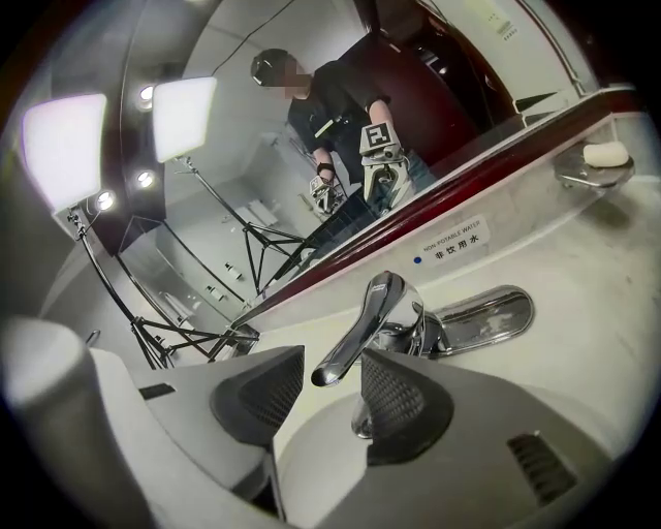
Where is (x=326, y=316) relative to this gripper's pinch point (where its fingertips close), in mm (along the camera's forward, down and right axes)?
(282, 73, -9)

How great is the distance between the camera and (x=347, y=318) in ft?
1.077

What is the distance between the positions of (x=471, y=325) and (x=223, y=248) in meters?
1.599

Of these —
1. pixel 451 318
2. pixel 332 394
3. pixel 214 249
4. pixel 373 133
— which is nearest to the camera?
pixel 451 318

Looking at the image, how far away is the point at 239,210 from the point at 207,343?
1.263 m

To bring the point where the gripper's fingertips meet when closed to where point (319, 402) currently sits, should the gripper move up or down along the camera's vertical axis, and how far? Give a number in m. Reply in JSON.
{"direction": "down", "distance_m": 0.170}

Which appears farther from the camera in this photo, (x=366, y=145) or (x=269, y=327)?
(x=269, y=327)

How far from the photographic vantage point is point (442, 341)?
0.500 ft

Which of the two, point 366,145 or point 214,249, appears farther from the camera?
point 214,249

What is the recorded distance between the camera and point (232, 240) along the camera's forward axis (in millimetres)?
1308

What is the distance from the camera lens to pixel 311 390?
0.243 meters

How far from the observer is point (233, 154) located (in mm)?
1396

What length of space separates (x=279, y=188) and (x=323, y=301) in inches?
69.11

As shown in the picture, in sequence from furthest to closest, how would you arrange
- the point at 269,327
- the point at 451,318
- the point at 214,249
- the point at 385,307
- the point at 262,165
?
the point at 262,165 > the point at 214,249 > the point at 269,327 > the point at 451,318 > the point at 385,307

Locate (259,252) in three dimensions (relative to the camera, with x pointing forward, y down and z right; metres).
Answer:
(1.444, -0.148, -0.720)

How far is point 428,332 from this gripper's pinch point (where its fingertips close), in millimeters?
120

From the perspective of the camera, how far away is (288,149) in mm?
1462

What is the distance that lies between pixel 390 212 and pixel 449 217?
76 mm

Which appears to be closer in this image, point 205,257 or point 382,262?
point 382,262

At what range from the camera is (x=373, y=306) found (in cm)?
12.4

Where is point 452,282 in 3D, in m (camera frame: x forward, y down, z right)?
(0.199, 0.022, 0.178)

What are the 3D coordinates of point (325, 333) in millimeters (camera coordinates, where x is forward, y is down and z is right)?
(347, 153, -17)

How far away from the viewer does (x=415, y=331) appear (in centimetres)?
13.3

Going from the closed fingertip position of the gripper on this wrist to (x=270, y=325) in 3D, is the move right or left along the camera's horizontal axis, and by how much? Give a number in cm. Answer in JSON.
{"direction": "left", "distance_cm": 24.9}

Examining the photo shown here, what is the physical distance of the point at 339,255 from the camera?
10.18 inches

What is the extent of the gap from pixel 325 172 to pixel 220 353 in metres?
1.222

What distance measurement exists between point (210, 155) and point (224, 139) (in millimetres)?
219
